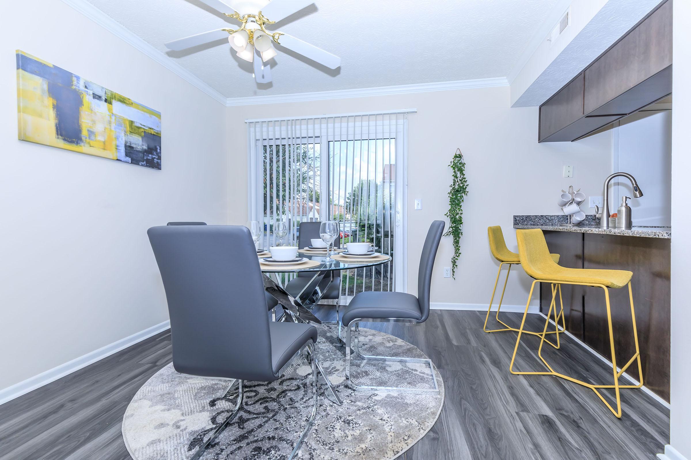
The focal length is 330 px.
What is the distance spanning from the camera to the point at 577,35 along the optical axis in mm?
2090

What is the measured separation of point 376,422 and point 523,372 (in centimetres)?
107

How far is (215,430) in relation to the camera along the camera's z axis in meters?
1.47

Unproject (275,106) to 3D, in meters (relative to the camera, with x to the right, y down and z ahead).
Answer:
(-0.84, -1.50, 3.98)

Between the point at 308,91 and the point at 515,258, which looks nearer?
the point at 515,258

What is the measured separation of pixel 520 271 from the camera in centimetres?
345

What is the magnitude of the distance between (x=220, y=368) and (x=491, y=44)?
3.11 meters

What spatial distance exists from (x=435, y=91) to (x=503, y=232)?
1.70 m

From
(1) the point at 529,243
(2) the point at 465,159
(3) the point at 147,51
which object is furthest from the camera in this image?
(2) the point at 465,159

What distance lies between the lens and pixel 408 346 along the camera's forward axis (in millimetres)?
2510

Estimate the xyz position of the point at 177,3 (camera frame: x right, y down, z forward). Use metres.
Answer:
(-1.15, -1.56, 2.26)

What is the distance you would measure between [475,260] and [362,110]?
6.90ft

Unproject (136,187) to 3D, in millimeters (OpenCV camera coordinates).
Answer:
(-1689, -345, 2658)

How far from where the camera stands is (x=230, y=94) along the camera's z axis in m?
3.88

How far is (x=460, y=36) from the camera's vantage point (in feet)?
8.75

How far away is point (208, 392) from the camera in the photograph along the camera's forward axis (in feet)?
5.96

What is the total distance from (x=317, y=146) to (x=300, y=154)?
0.22 meters

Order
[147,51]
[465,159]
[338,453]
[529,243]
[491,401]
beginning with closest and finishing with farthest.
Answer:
[338,453], [491,401], [529,243], [147,51], [465,159]

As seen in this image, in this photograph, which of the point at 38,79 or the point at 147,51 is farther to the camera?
the point at 147,51

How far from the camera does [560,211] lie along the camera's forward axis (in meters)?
3.41

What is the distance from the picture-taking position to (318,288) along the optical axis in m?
2.50

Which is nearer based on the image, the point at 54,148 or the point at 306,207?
the point at 54,148

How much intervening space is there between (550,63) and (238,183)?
11.0 feet
